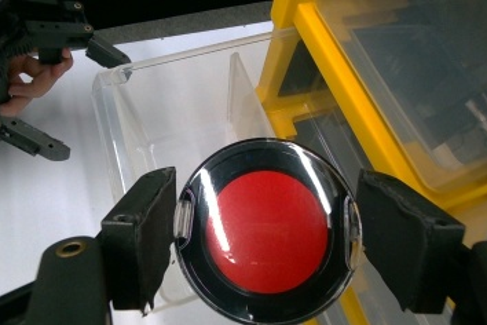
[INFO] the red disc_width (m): 0.033
